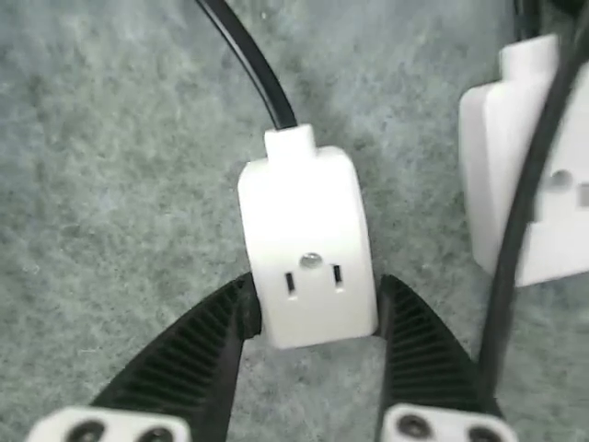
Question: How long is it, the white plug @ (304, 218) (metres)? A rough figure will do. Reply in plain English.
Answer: 0.06 metres or so.

